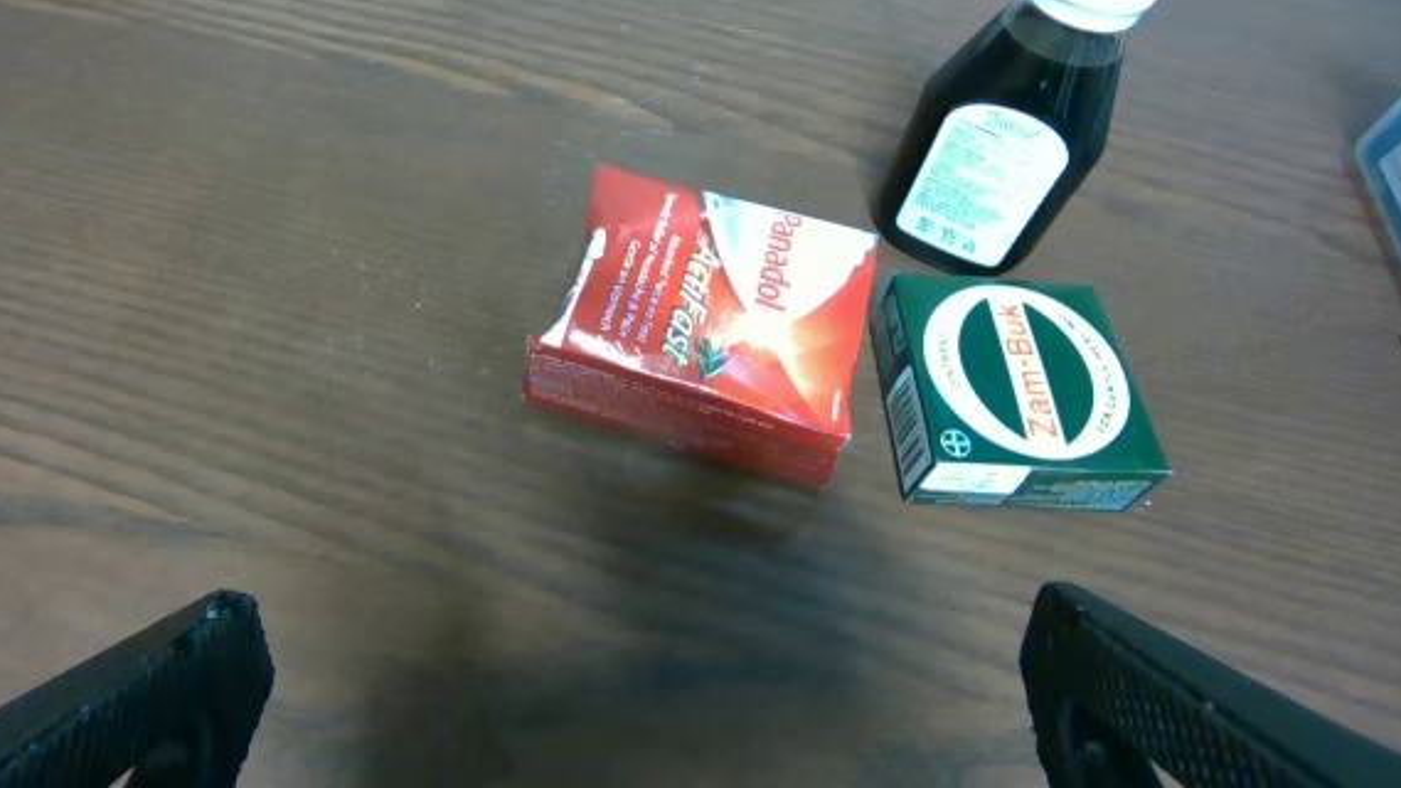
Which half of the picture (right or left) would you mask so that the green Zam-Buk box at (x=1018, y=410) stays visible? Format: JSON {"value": "left"}
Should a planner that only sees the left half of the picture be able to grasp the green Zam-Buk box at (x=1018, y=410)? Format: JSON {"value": "no"}
